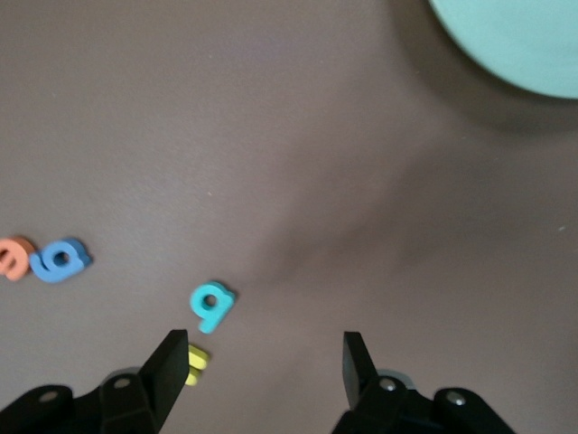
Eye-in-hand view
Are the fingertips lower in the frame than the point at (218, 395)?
no
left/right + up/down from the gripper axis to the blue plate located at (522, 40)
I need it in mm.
144 millimetres to the right, 157 millimetres up
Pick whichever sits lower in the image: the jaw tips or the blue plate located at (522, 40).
the jaw tips
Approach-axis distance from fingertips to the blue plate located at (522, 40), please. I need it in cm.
5.2 centimetres
